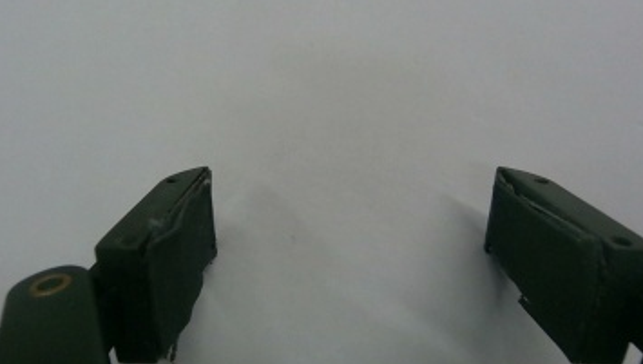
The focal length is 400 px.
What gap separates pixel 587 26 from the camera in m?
0.147

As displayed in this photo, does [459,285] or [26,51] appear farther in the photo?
[26,51]

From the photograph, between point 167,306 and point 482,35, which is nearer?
point 167,306

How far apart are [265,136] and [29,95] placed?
0.081m

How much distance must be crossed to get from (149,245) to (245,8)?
114 millimetres

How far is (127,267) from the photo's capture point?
0.206 feet

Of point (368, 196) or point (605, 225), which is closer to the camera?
point (605, 225)

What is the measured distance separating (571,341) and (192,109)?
11.4 centimetres

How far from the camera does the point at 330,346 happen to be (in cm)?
9.5

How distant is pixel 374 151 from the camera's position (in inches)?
4.72

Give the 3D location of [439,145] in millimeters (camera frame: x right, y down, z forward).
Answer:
(36, -11, 121)

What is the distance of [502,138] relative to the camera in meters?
0.122

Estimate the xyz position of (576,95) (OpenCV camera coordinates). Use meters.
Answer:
(0.086, -0.029, 0.131)

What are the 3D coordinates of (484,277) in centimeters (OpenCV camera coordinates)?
(4.2, 2.5, 10.3)

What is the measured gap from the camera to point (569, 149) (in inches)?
4.76

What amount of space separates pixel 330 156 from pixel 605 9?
12.8 cm

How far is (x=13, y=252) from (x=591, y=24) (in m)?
0.206

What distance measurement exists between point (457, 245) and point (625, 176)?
58 mm

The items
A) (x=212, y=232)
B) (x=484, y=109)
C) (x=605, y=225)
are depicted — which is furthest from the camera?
(x=484, y=109)

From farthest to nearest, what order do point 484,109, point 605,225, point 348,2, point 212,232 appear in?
point 348,2, point 484,109, point 212,232, point 605,225

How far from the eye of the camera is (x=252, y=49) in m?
0.138

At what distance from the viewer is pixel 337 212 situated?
111 millimetres

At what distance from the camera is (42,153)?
118 mm
